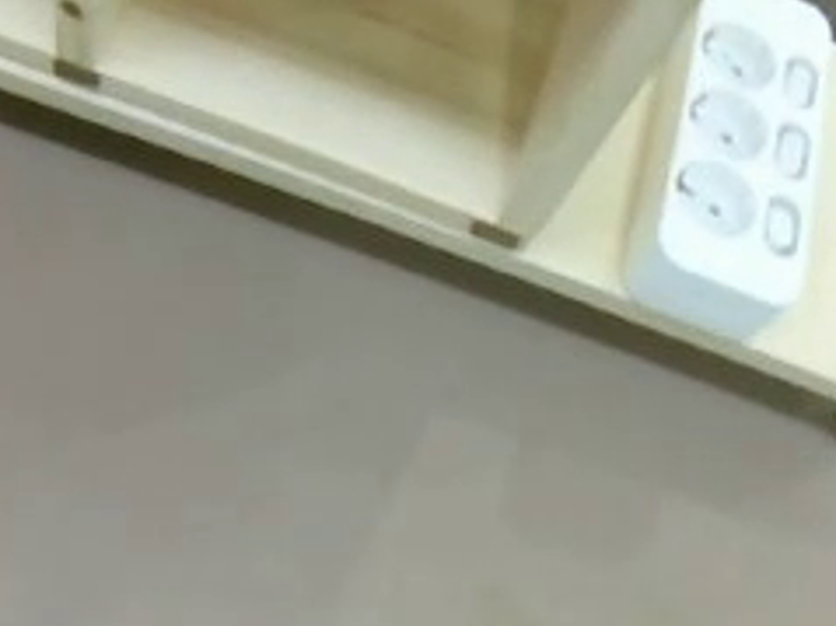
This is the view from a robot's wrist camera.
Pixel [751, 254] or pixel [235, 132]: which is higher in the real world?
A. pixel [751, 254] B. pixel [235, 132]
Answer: A
